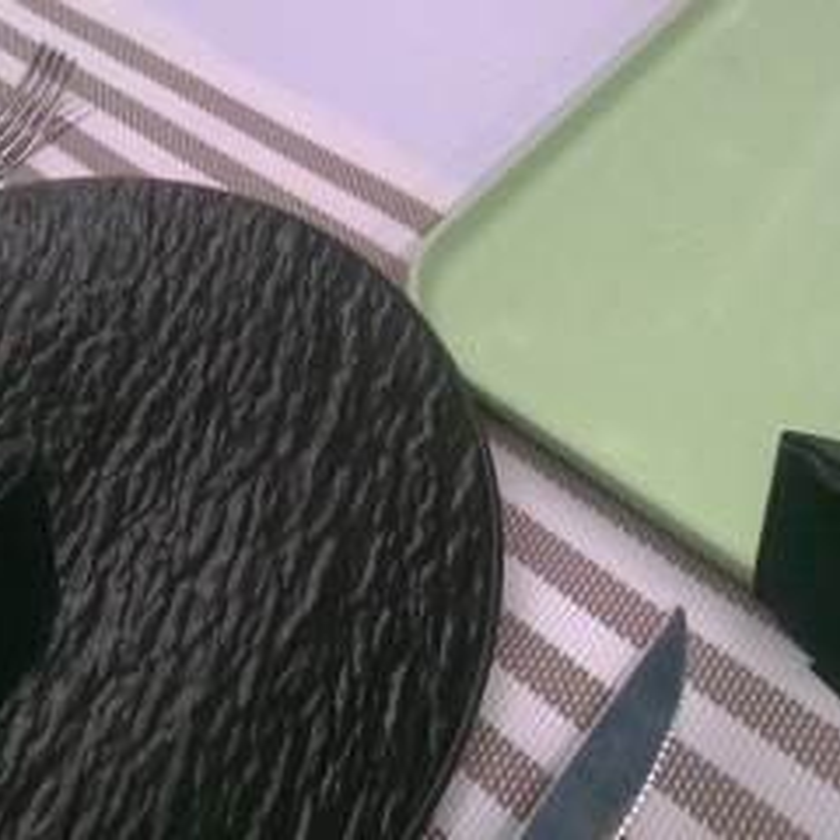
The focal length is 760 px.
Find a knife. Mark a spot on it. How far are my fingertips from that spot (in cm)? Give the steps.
Where the fingertips would meet: at (395, 463), depth ≈ 11.2 cm
Knife: at (614, 743), depth ≈ 15.2 cm
Ahead = object depth - fingertip depth = 15.2 - 11.2 = 4.0 cm
Right of the fingertips ≈ 4.8 cm
Down from the fingertips ≈ 5.9 cm
Total distance = √(ahead² + right² + down²) = √(4.0² + 4.8² + 5.9²) = 8.6 cm
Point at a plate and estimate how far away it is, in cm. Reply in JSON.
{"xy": [110, 456], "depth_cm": 18.5}
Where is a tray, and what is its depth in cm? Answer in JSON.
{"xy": [810, 243], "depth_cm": 21.6}
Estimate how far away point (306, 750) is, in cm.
14.3
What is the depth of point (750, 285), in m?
0.209
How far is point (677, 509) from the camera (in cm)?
17.2
